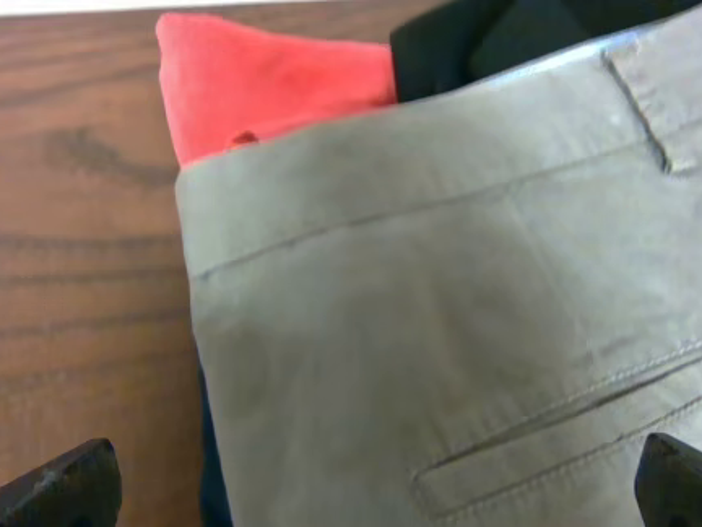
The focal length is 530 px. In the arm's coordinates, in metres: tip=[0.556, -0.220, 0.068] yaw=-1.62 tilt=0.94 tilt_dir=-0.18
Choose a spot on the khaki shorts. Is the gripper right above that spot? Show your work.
Khaki shorts: pixel (535, 267)
Where the gripper would land: (346, 506)
Offset right in the image ≈ 0.053 m
Offset up in the image ≈ 0.067 m
Image right, in the arm's axes = (cos(yaw), sin(yaw)) = (cos(-1.62), sin(-1.62)) = (-0.049, -0.999)
Image up, in the arm's axes = (-sin(yaw), cos(yaw)) = (0.999, -0.049)
Move = offset right × image right + offset up × image up = 0.053 × (-0.049, -0.999) + 0.067 × (0.999, -0.049) = (0.064, -0.056) m
Goal = tip + move = (0.556, -0.220) + (0.064, -0.056) = (0.620, -0.276) m
Length of the move = √(0.064² + (-0.056)²) = 0.085 m
Lined up (within 0.02 m)? 0.085 ≥ 0.02, so no
